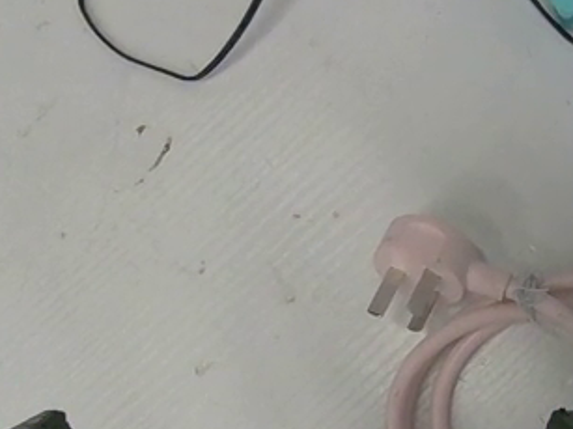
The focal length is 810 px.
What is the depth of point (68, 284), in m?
0.366
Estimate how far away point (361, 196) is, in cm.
33.2
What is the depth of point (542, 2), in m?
0.318
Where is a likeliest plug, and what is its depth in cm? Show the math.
Position in the image: (430, 262)
Endpoints: (415, 331), (458, 232)
Apparent size = sqrt((458 - 415)^2 + (331 - 232)^2) = 108 px
Actual size ≈ 3.9 cm
Depth = focal length * actual size / apparent size = 810 * 3.9 / 108 = 29.2 cm
